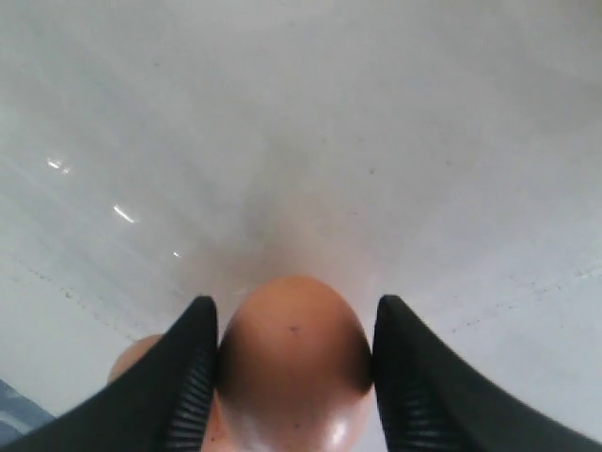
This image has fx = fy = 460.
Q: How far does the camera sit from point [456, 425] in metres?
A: about 0.067 metres
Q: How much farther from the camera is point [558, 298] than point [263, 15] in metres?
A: about 0.024 metres
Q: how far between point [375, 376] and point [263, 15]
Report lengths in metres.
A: about 0.076 metres
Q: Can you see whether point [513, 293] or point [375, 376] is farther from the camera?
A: point [513, 293]
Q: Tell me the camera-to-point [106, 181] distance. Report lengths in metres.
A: about 0.136 metres
